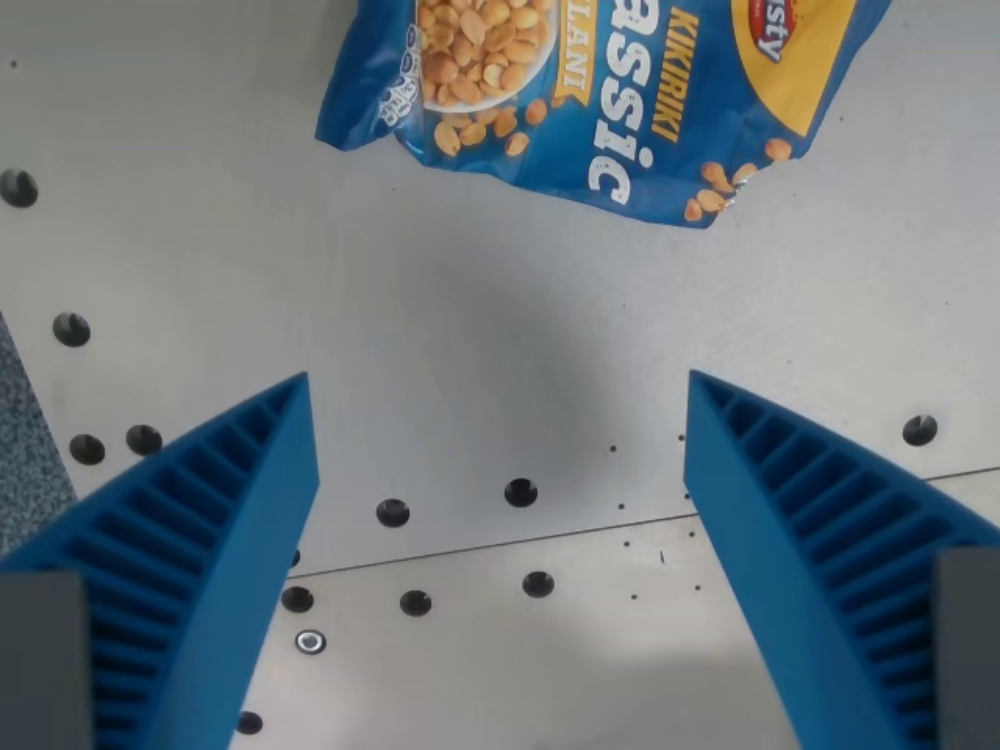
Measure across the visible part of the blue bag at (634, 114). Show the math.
Real span ~ 20.9 cm
Edge pixels: (319, 114), (824, 114)
Apparent span = 824 - 319 = 505 px
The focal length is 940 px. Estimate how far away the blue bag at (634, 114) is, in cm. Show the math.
Depth = focal length * real span / apparent span = 940 * 20.9 / 505 = 38.9 cm
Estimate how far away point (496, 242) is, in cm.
45.2
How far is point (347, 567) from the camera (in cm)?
52.8
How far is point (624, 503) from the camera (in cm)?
51.4
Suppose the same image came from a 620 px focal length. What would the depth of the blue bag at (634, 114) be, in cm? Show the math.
Depth = focal length * real span / apparent span = 620 * 20.9 / 505 = 25.7 cm
